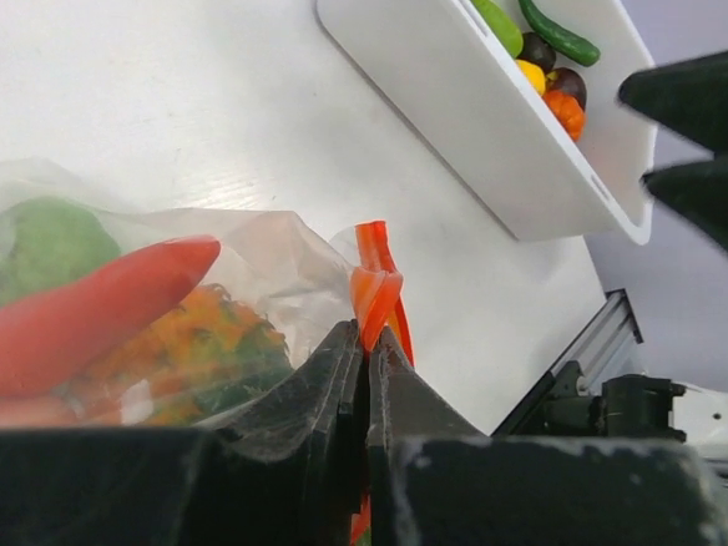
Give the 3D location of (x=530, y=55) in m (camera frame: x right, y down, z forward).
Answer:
(0.210, -0.274, 0.671)

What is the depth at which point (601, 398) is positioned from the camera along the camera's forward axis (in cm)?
58.4

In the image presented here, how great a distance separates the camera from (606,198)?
20.16 inches

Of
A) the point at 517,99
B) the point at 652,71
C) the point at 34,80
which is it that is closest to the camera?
the point at 652,71

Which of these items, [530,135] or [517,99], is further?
[530,135]

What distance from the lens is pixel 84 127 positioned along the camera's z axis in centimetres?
35.0

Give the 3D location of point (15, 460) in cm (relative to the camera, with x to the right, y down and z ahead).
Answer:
(-2.2, 1.2, 3.4)

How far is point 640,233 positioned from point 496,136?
188 mm

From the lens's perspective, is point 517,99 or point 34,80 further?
point 517,99

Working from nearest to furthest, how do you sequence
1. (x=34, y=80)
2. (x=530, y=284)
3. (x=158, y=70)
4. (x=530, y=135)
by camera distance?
(x=34, y=80) < (x=158, y=70) < (x=530, y=135) < (x=530, y=284)

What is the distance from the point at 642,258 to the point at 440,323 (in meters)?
0.441

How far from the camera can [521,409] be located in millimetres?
603

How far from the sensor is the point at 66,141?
0.342 m

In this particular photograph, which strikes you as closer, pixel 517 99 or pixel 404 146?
pixel 517 99

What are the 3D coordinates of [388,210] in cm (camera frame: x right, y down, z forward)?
(2.4, -6.0, 51.9)

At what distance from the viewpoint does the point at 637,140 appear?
25.28 inches

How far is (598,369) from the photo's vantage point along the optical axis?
0.730m

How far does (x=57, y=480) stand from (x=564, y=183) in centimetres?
54.2

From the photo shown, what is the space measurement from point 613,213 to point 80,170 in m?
0.457

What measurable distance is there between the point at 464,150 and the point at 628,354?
1.531 feet

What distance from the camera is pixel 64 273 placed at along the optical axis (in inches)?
12.51

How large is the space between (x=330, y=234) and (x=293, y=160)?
0.229 ft

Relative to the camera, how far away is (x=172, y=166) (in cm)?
38.5
